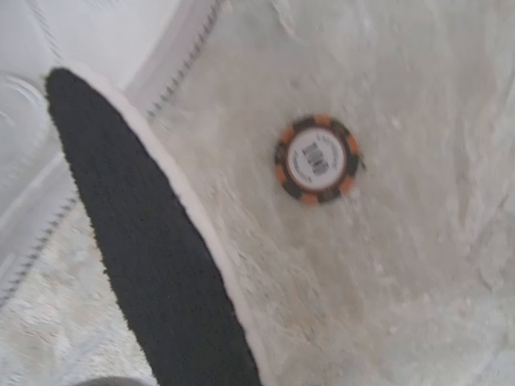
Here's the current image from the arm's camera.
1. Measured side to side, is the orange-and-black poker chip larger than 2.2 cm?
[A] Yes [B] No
[A]
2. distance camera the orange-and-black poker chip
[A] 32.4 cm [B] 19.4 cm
[B]
